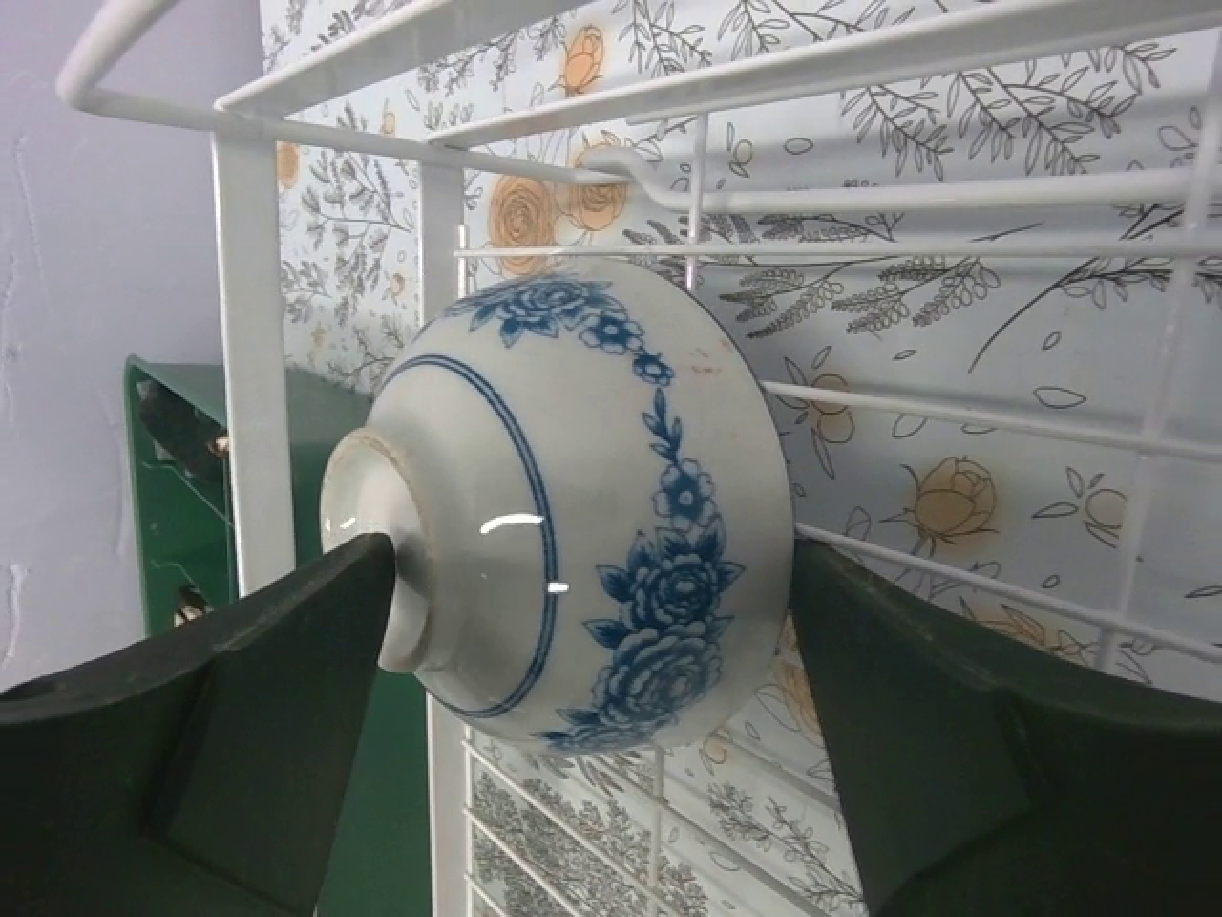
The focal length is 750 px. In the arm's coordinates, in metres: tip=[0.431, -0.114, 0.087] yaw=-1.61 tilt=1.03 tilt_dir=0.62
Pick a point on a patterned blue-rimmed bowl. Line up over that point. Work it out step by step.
Patterned blue-rimmed bowl: pixel (566, 459)
Going straight down, the gripper lands at: (589, 555)
Offset right in the image ≈ 0.010 m (measured parallel to the ground, though from here the point appears left of the landing spot)
Offset up in the image ≈ 0.021 m
Image right, in the arm's axes = (cos(yaw), sin(yaw)) = (cos(-1.61), sin(-1.61)) = (-0.039, -0.999)
Image up, in the arm's axes = (-sin(yaw), cos(yaw)) = (0.999, -0.039)
Move = offset right · image right + offset up · image up = 0.010 · (-0.039, -0.999) + 0.021 · (0.999, -0.039) = (0.021, -0.011) m
New position = tip + move = (0.431, -0.114) + (0.021, -0.011) = (0.452, -0.125) m
Length of the move = √(0.021² + (-0.011)²) = 0.024 m
Lined up to begin with (within 0.02 m)? 0.024 ≥ 0.02, so no
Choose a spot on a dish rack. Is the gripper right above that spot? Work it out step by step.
Dish rack: pixel (999, 33)
Going straight down, the gripper lands at: (589, 555)
Offset right in the image ≈ 0.067 m
Offset up in the image ≈ 0.082 m
Image right, in the arm's axes = (cos(yaw), sin(yaw)) = (cos(-1.61), sin(-1.61)) = (-0.039, -0.999)
Image up, in the arm's axes = (-sin(yaw), cos(yaw)) = (0.999, -0.039)
Move = offset right · image right + offset up · image up = 0.067 · (-0.039, -0.999) + 0.082 · (0.999, -0.039) = (0.079, -0.070) m
New position = tip + move = (0.431, -0.114) + (0.079, -0.070) = (0.510, -0.184) m
Length of the move = √(0.079² + (-0.070)²) = 0.106 m
Lined up (within 0.02 m)? 0.106 ≥ 0.02, so no
